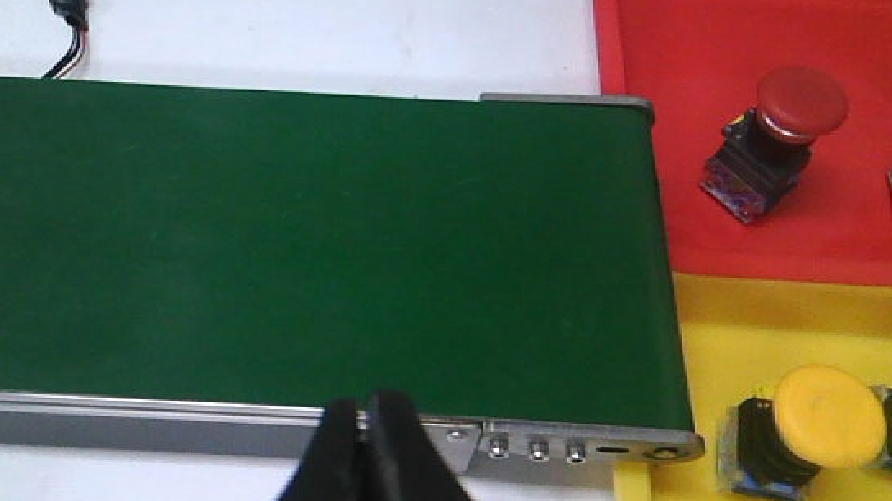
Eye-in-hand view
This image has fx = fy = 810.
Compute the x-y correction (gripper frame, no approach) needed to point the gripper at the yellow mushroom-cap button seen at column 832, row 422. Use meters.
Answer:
right 0.161 m; down 0.090 m
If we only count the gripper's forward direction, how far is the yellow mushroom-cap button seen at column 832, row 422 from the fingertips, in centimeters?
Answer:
14.8 cm
